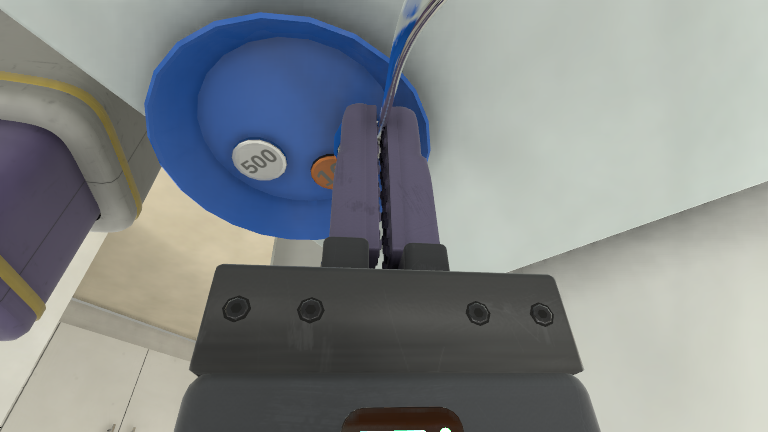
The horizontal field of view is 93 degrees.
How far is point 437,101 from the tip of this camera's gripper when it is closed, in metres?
0.054

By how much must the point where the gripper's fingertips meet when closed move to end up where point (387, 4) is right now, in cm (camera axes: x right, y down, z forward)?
(0.3, -4.7, 1.0)

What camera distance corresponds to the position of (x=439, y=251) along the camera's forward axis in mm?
87

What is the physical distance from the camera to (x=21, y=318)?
33.2cm

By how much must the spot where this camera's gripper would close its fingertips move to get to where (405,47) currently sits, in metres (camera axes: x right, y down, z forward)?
(0.006, 0.003, -0.065)

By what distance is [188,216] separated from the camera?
4.721ft

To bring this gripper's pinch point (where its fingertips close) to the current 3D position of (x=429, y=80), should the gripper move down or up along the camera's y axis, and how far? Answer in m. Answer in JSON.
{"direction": "up", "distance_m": 0.028}

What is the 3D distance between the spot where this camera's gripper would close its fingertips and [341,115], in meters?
0.047

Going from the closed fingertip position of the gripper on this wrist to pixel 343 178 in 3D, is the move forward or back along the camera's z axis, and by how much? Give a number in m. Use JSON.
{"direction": "back", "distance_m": 0.028}

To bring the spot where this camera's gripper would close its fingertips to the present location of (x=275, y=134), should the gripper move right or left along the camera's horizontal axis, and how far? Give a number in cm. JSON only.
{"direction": "left", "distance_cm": 5.0}

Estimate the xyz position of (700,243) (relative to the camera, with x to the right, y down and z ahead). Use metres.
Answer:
(0.229, 0.020, 0.263)

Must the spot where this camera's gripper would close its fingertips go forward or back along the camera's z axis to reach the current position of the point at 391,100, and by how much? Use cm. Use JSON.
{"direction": "back", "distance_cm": 3.6}

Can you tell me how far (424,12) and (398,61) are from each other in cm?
1.6

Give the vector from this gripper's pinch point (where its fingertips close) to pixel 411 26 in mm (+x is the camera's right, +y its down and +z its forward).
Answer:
(6, 2, -70)

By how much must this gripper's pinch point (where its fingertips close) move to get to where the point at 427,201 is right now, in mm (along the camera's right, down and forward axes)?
(14, 28, -29)

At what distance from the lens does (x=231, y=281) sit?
0.067 meters

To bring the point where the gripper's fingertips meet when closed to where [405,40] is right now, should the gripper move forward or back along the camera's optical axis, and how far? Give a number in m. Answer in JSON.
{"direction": "back", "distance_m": 0.066}

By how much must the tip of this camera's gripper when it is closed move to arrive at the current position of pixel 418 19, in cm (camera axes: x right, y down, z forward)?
(0.7, 0.3, -7.3)
